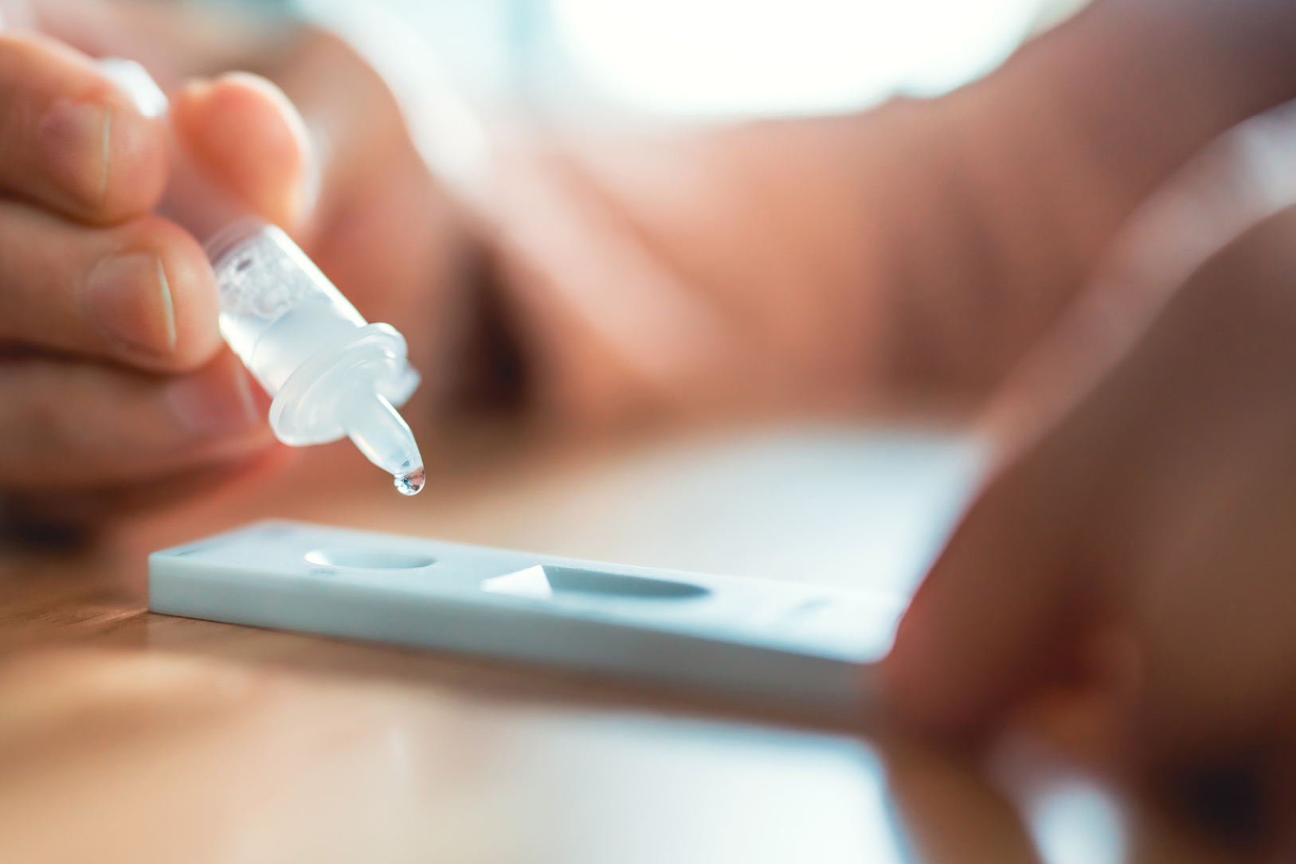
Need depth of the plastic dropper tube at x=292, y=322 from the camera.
5.7 in
